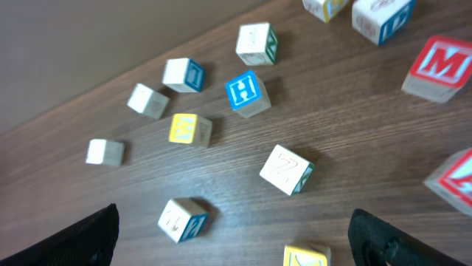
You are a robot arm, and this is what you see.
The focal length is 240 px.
### How far must the end effector move forward until its tips are level with the animal-marked cube at pixel column 184, row 216? Roughly is fine. Answer in a sentence.
The animal-marked cube at pixel column 184, row 216 is 0.10 metres ahead.

### How far must the end effector move forward until its tips are level with the pale wooden cube at pixel column 105, row 150? Roughly is fine. Answer in a sentence.
The pale wooden cube at pixel column 105, row 150 is 0.19 metres ahead.

### Relative to the TCP, is the pale wooden cube at pixel column 105, row 150 off to the right? Answer yes or no.
No

### How far left or right of the fingertips is the animal-marked cube at pixel column 184, row 216? Roughly is fine. Reply in plain English.
For the animal-marked cube at pixel column 184, row 216: 0.05 metres to the left.

